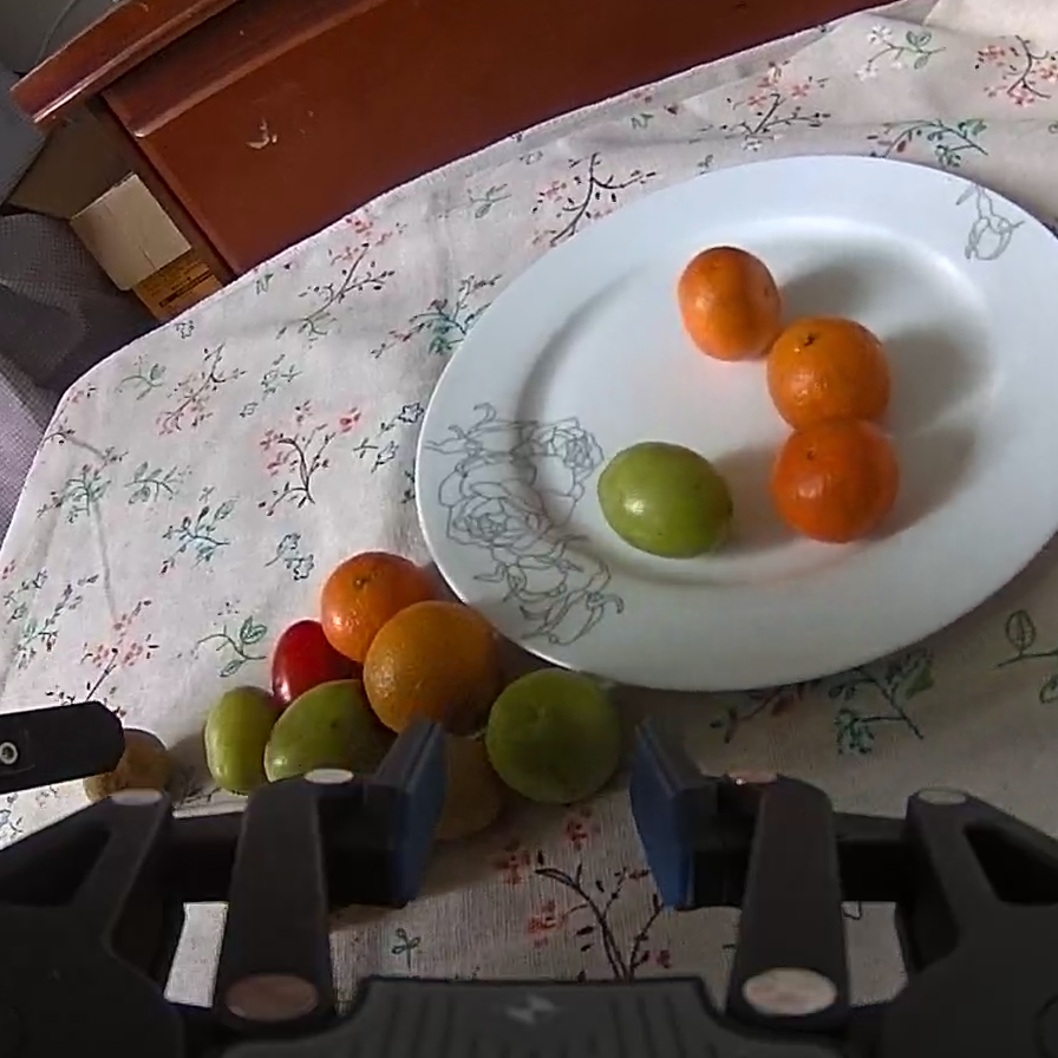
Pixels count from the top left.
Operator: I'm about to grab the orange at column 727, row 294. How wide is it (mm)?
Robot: 29 millimeters
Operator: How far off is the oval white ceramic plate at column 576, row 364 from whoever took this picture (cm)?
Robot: 28.2 centimeters
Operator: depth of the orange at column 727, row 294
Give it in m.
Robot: 0.236 meters
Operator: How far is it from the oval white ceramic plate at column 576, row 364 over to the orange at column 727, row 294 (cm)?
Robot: 6.3 centimeters
